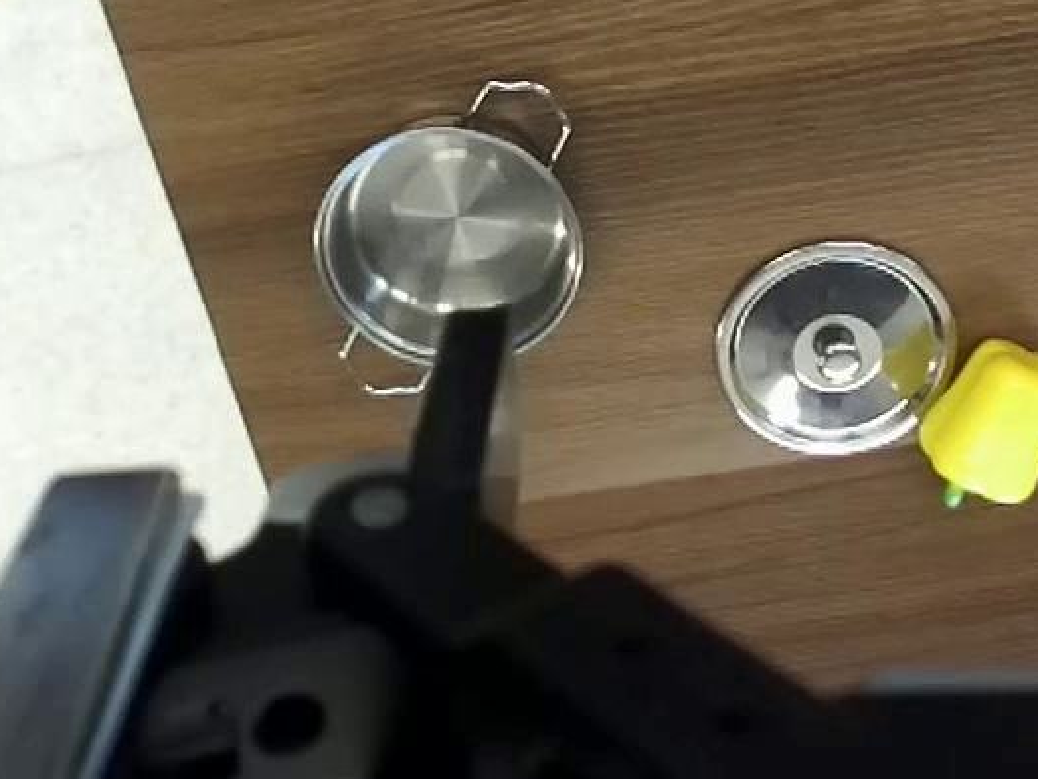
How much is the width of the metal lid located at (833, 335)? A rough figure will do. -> 4 inches
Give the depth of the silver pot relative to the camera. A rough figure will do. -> 23 inches
